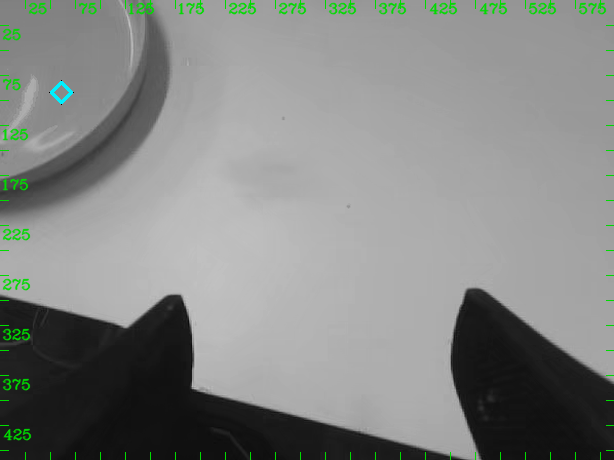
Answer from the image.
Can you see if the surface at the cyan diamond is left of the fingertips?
yes
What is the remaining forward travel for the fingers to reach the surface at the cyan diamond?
252 millimeters
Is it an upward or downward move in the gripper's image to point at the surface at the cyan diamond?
up
